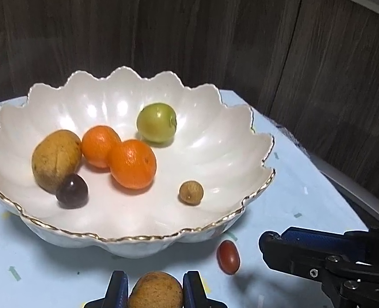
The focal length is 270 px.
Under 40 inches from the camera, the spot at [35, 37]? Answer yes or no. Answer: yes
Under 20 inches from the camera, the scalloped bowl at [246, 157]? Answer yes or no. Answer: yes
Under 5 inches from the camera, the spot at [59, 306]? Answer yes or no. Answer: no
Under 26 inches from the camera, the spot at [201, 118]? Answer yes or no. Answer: yes
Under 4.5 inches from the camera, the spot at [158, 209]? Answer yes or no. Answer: no
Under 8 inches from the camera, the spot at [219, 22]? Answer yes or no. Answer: no
